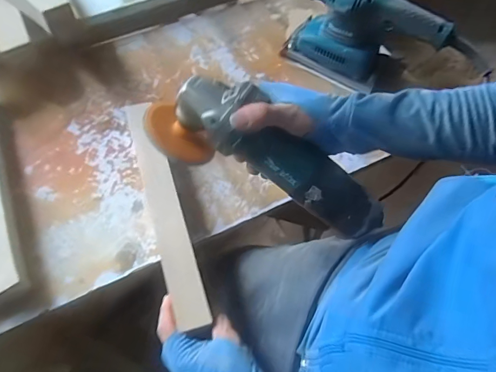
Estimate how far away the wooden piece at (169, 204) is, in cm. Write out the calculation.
Edge pixels: (134, 105), (197, 330)
Actual size: about 29.8 cm
Size in the image = sqrt((197 - 134)^2 + (330 - 105)^2) = 234 px
Focal length: about 390 px
Distance from the camera = focal length * actual size / size in the image = 390 * 29.8 / 234 = 49.7 cm
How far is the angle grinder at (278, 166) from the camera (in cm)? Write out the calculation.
Edge pixels: (144, 113), (382, 221)
Actual size: about 29.3 cm
Size in the image = sqrt((382 - 144)^2 + (221 - 113)^2) = 261 px
Distance from the camera = focal length * actual size / size in the image = 390 * 29.3 / 261 = 43.8 cm
